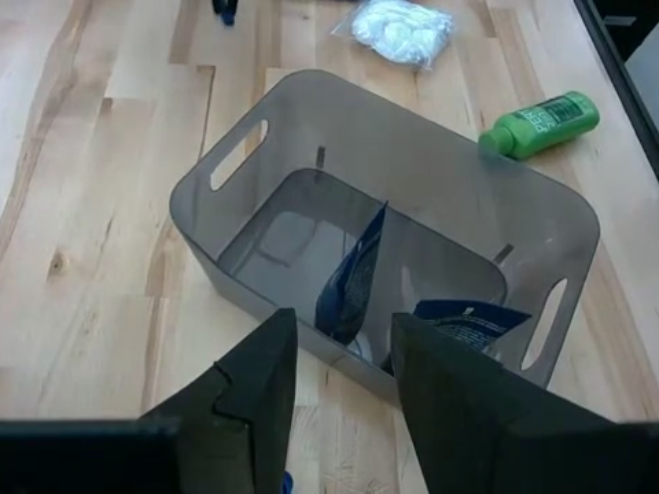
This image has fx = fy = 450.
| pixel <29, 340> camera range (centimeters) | 25.5 |
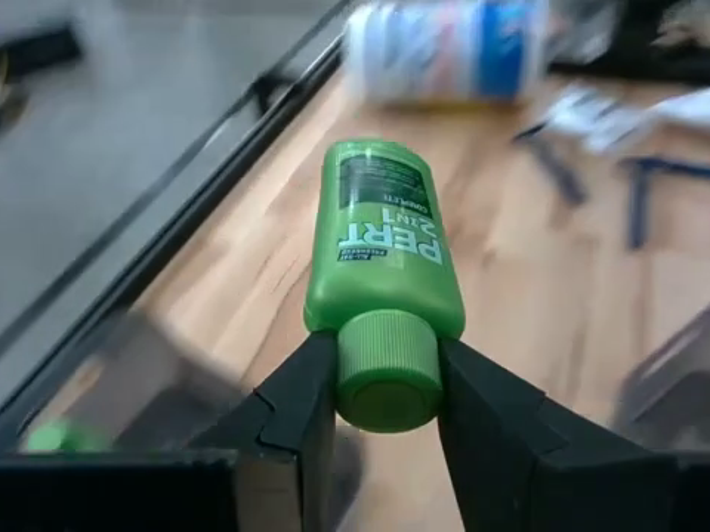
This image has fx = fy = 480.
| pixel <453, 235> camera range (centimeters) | 44.0 |
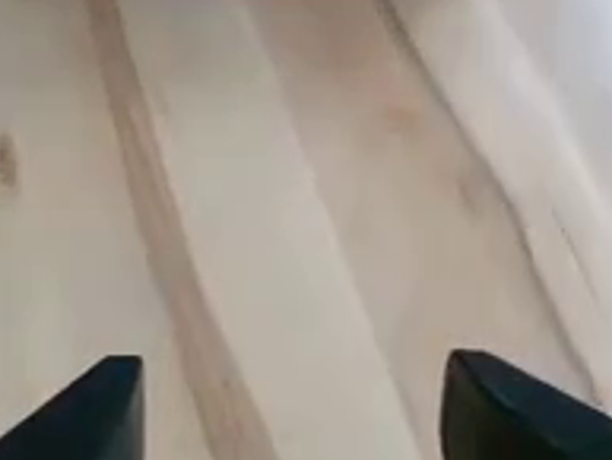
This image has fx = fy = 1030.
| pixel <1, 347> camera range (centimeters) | 27.8 |
